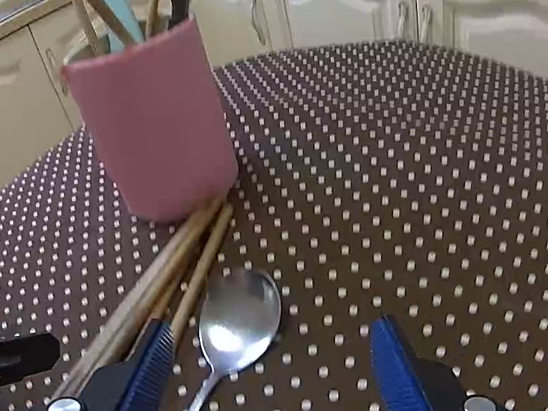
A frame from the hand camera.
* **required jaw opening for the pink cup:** 6.9 centimetres
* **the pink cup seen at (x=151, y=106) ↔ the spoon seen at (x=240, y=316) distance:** 10.2 centimetres
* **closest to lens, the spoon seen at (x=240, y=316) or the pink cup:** the spoon
